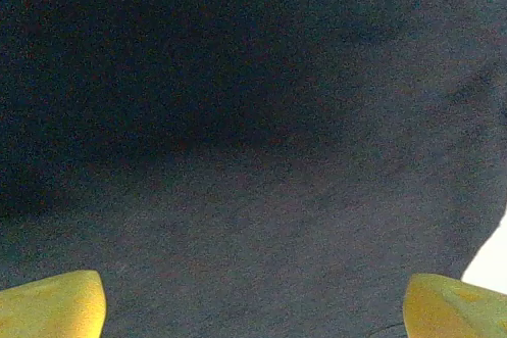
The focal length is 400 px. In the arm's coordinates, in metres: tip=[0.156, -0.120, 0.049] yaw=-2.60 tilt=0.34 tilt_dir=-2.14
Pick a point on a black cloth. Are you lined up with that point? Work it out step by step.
Black cloth: pixel (226, 157)
Going straight down, the gripper lands at: (219, 221)
Error right in the image ≈ 0.002 m
Error up in the image ≈ 0.021 m
Image right, in the arm's axes = (cos(yaw), sin(yaw)) = (cos(-2.60), sin(-2.60)) = (-0.857, -0.516)
Image up, in the arm's axes = (-sin(yaw), cos(yaw)) = (0.516, -0.857)
Move = error right × image right + error up × image up = 0.002 × (-0.857, -0.516) + 0.021 × (0.516, -0.857) = (0.009, -0.019) m
New position = tip + move = (0.156, -0.120) + (0.009, -0.019) = (0.165, -0.139) m
Length of the move = √(0.009² + (-0.019)²) = 0.021 m
Lined up (within 0.02 m)? 0.021 ≥ 0.02, so no
